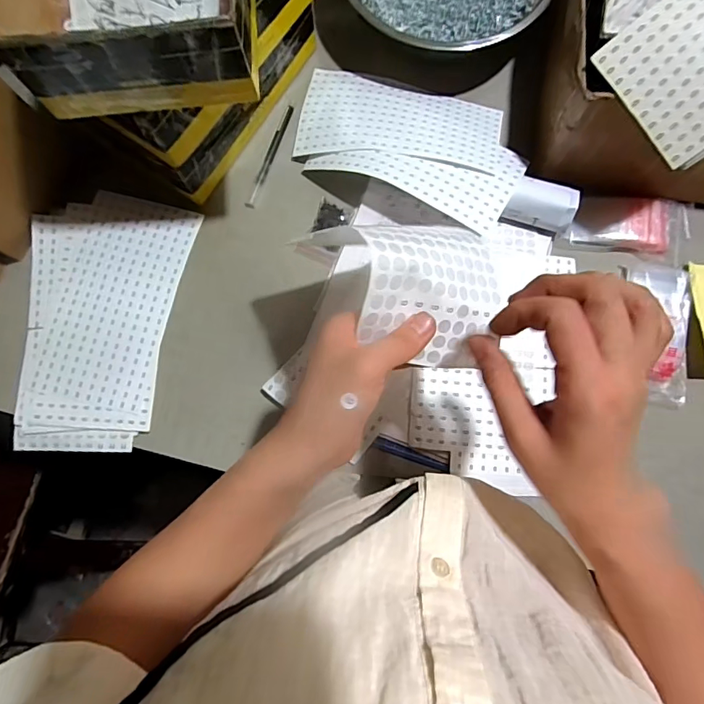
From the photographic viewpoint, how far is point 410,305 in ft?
1.02

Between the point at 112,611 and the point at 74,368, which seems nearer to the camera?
the point at 112,611

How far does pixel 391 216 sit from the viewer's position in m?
0.52

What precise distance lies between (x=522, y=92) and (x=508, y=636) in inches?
22.09

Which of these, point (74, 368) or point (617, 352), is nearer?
point (617, 352)

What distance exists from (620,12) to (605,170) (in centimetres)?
15.0

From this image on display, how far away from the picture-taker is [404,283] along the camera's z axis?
0.30 metres

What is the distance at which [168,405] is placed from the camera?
495mm

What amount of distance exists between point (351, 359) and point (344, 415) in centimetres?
3.4

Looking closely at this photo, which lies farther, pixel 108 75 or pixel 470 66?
pixel 470 66

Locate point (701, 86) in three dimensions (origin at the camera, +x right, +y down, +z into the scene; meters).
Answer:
(0.290, -0.221, 0.390)

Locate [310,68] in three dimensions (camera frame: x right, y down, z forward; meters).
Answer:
(-0.049, -0.339, 0.562)

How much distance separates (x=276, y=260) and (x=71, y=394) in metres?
0.26

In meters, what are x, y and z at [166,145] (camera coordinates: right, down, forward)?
(-0.168, -0.187, 0.425)

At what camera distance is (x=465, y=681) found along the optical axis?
19.4 cm

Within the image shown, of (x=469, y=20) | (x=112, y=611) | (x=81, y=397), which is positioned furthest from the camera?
(x=469, y=20)

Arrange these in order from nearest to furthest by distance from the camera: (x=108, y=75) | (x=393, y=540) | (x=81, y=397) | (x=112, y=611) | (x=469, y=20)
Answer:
(x=393, y=540) → (x=112, y=611) → (x=108, y=75) → (x=81, y=397) → (x=469, y=20)

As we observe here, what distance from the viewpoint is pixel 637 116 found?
411mm

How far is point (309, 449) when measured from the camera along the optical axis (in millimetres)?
283

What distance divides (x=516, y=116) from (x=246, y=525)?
52.7 centimetres

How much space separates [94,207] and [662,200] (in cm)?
62.9

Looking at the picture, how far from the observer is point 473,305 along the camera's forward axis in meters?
0.33

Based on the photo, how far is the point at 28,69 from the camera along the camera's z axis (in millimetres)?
330
